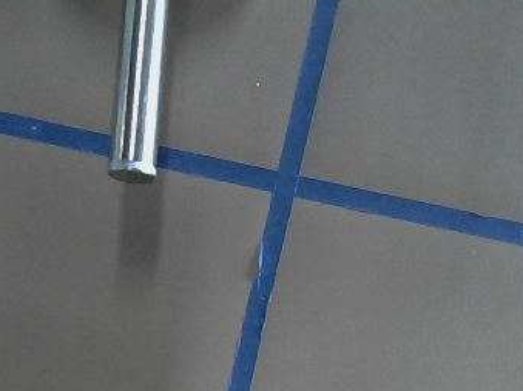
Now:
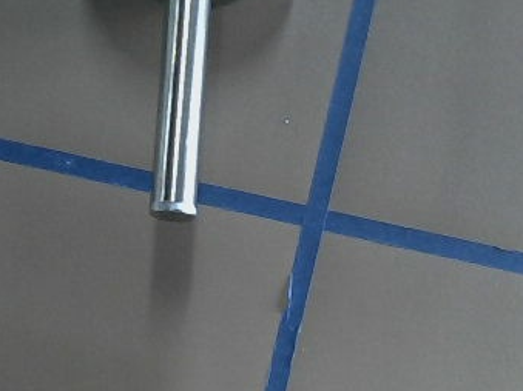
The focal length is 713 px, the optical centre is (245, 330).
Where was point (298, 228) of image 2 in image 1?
[269, 194]
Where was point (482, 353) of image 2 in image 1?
[458, 323]
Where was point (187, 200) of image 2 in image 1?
[146, 160]
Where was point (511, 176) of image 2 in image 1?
[489, 139]
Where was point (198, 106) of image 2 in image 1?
[157, 64]
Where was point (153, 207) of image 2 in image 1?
[111, 166]
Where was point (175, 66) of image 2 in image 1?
[134, 23]
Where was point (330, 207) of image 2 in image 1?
[302, 172]
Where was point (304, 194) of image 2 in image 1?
[275, 159]
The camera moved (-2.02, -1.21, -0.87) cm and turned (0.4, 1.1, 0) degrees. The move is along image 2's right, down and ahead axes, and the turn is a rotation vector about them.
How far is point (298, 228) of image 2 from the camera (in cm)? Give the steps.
In image 1: (269, 194)
Lens distortion: small
Without the rotation = (269, 194) rotated by (-0.4, -1.1, 0) degrees = (255, 199)
Disparity in x = 255 - 298 = -43 px
Pixels from centre = 255 - 245 = 10 px
Depth = (focal length * move right - pixels from centre * move ahead) / disparity = (713 * (-2.02) - 10 * (-0.87)) / (-43) = (-1440.26 - (-8.7)) / (-43) = -1431.56 / (-43) = 33.3 cm
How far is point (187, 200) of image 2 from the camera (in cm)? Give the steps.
In image 1: (146, 160)
Lens distortion: small
Without the rotation = (146, 160) rotated by (-0.4, -1.1, 0) degrees = (132, 165)
Disparity in x = 132 - 187 = -55 px
Pixels from centre = 132 - 245 = -113 px
Depth = (focal length * move right - pixels from centre * move ahead) / disparity = (713 * (-2.02) - (-113) * (-0.87)) / (-55) = (-1440.26 - 98.31) / (-55) = -1538.57 / (-55) = 28.0 cm
